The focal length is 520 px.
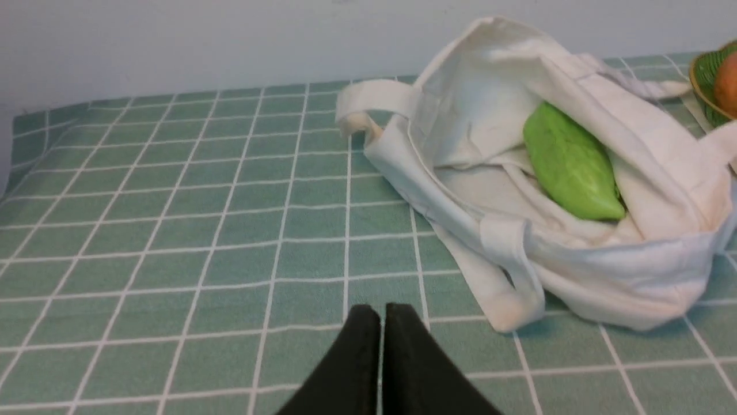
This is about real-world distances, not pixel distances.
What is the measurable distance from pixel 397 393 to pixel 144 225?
33.9 cm

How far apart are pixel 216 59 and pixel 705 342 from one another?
1.568ft

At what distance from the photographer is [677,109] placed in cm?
45.4

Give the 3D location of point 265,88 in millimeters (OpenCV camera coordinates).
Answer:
(-112, -133, 554)

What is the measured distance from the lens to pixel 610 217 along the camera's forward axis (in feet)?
1.08

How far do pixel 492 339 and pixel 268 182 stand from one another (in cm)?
21.9

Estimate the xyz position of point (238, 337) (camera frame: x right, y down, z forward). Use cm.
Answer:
(-7.5, 7.0, 29.6)

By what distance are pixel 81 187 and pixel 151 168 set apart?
55 millimetres

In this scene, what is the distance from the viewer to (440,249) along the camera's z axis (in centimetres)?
34.5

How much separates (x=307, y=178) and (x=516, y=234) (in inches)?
8.03

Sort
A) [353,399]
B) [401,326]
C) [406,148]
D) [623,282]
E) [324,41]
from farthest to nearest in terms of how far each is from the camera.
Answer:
[324,41] > [406,148] > [623,282] > [401,326] > [353,399]

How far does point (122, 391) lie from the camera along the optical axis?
0.27 meters

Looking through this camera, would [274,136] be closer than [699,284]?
No

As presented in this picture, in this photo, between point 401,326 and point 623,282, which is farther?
point 623,282

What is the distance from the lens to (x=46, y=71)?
524 mm

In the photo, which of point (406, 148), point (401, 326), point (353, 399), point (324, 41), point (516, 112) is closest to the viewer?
point (353, 399)

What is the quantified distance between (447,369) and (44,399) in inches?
10.58

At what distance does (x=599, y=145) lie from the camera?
1.124 ft

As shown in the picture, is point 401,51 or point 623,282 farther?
point 401,51

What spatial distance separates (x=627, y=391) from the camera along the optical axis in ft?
0.85

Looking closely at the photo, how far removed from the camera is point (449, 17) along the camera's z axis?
522 millimetres

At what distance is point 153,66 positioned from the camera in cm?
53.1

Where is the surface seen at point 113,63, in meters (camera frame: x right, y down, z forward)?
(-0.259, -0.151, 0.526)
